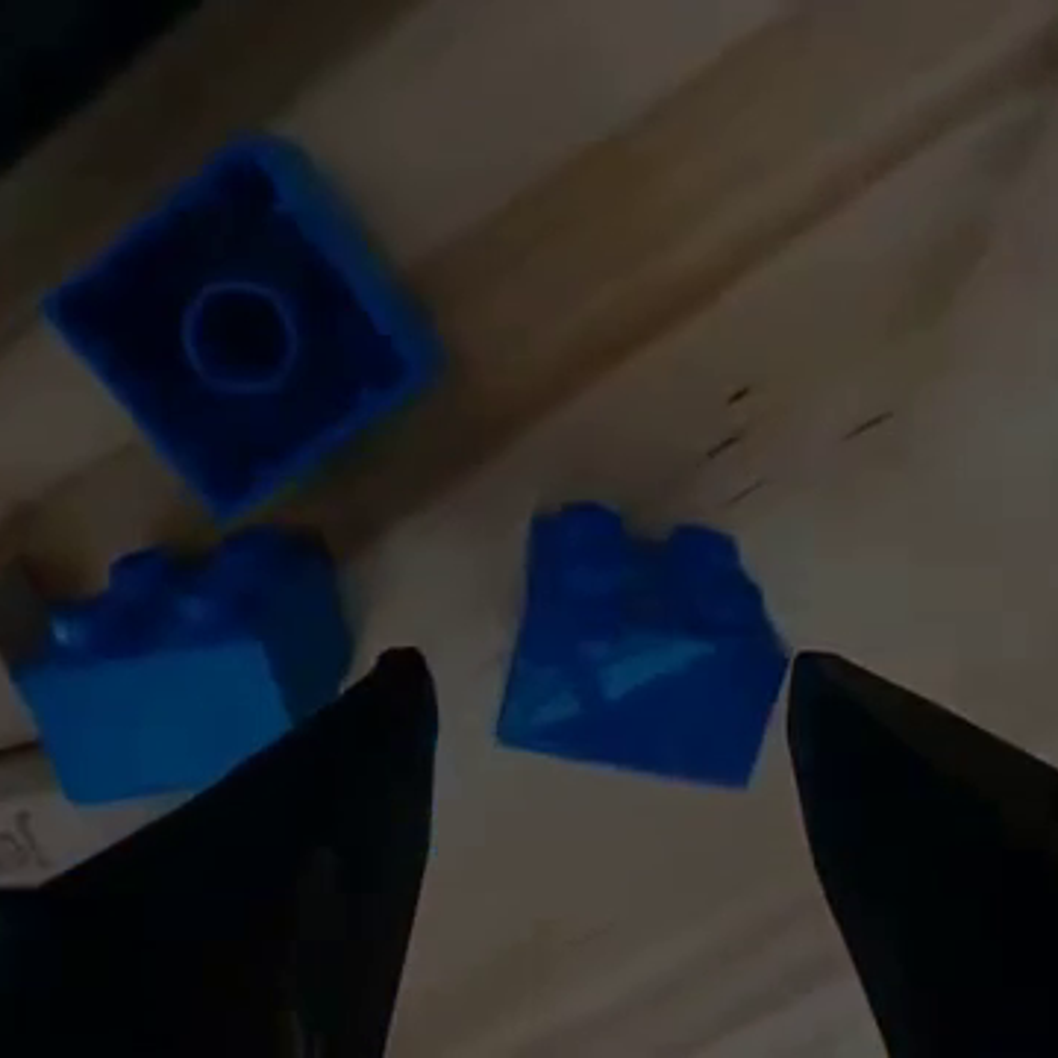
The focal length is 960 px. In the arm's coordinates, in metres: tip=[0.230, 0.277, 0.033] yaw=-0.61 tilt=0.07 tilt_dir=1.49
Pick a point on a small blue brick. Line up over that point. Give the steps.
Small blue brick: pixel (636, 645)
Spot straight below the gripper: (625, 696)
Gap right in the image ≈ 0.000 m
Gap up in the image ≈ 0.006 m
Image right, in the arm's axes = (cos(yaw), sin(yaw)) = (cos(-0.61), sin(-0.61)) = (0.820, -0.573)
Image up, in the arm's axes = (-sin(yaw), cos(yaw)) = (0.573, 0.820)
Move = gap right × image right + gap up × image up = 0.000 × (0.820, -0.573) + 0.006 × (0.573, 0.820) = (0.003, 0.005) m
New position = tip + move = (0.230, 0.277) + (0.003, 0.005) = (0.233, 0.282) m
Distance to move = √(0.003² + 0.005²) = 0.006 m
Lined up before moving (within 0.02 m)? 0.006 < 0.02, so yes
